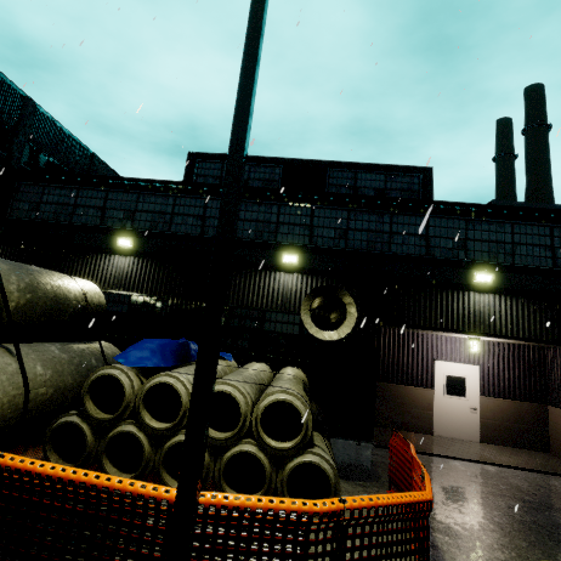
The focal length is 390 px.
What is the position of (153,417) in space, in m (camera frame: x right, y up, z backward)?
(-2.41, -2.53, -7.54)

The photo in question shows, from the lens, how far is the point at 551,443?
13941mm

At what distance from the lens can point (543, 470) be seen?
11676mm

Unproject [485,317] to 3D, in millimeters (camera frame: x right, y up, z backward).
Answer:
(6362, -1070, -12718)

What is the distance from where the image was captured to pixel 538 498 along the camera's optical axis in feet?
31.3

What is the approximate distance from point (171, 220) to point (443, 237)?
374 inches

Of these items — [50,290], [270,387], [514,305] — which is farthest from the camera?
[514,305]

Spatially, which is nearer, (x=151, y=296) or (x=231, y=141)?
(x=231, y=141)

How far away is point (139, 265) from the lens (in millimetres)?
13588

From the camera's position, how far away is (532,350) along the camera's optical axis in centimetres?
1444

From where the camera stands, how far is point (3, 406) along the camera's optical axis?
6.65 meters

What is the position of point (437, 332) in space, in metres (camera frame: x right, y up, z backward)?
(4.84, -1.52, -12.59)

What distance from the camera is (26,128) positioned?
22.4 metres

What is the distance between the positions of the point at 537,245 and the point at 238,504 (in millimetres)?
12995

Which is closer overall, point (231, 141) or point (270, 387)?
point (231, 141)

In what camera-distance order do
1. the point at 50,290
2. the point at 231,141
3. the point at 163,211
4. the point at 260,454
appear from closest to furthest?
the point at 231,141
the point at 260,454
the point at 50,290
the point at 163,211

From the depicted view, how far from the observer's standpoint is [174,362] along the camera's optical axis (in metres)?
8.70

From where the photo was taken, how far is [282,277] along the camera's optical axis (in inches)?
521

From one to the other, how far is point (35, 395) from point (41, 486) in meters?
4.08

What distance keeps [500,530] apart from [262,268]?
870 cm

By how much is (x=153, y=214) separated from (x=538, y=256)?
43.2 feet

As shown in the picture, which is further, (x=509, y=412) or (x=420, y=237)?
(x=509, y=412)

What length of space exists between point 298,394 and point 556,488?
7.66m
